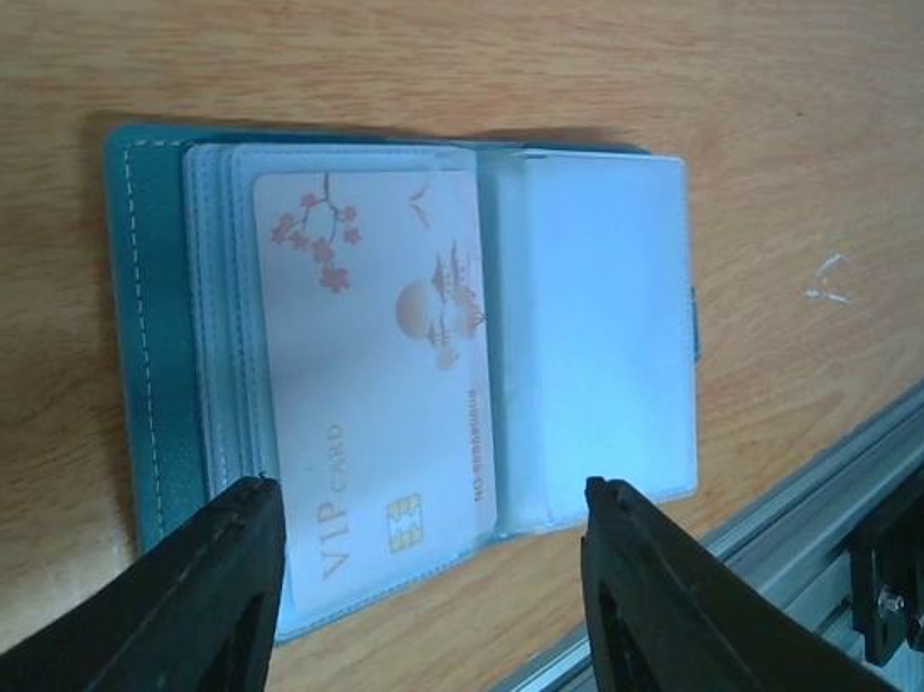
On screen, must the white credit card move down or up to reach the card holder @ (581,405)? down
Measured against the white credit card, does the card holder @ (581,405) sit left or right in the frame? right
